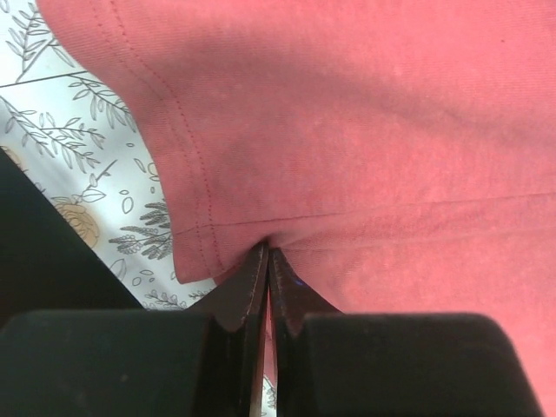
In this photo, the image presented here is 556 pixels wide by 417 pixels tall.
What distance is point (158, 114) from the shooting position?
5.22 inches

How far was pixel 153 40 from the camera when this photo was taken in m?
0.119

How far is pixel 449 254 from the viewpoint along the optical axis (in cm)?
14.6

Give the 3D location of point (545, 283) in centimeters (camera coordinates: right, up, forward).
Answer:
(11.8, -3.1, 14.4)

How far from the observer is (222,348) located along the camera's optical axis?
0.143ft

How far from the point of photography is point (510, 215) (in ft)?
0.440

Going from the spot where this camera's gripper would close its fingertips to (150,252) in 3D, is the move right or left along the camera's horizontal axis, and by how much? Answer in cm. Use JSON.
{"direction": "left", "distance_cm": 5.7}

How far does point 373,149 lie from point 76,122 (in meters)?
0.122

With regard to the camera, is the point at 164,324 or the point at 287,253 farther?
the point at 287,253

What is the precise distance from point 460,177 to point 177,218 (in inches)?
4.57

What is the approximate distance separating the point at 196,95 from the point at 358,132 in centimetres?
6.3

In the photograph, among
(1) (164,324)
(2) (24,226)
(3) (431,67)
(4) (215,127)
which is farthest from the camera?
(2) (24,226)

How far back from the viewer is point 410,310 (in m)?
0.158

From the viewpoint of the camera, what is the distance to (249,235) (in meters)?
0.146

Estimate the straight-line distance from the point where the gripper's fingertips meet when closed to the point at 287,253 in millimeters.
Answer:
10

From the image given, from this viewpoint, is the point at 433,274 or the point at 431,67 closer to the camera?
the point at 431,67

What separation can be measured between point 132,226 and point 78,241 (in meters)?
0.033

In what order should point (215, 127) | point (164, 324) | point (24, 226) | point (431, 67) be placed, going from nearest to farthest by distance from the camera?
point (164, 324) < point (431, 67) < point (215, 127) < point (24, 226)

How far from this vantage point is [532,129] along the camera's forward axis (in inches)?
4.72

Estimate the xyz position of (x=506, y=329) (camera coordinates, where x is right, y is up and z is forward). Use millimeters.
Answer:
(108, -54, 155)

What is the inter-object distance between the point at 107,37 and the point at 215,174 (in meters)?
0.062

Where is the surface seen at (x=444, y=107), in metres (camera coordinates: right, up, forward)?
(0.061, 0.037, 0.120)

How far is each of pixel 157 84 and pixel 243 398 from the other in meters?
0.111

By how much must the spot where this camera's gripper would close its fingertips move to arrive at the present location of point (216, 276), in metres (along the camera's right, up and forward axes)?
(-0.024, -0.012, 0.009)

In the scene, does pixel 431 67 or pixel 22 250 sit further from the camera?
pixel 22 250

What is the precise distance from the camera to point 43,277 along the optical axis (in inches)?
6.85

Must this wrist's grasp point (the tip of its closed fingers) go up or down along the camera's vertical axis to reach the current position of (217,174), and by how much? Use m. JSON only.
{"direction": "up", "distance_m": 0.033}
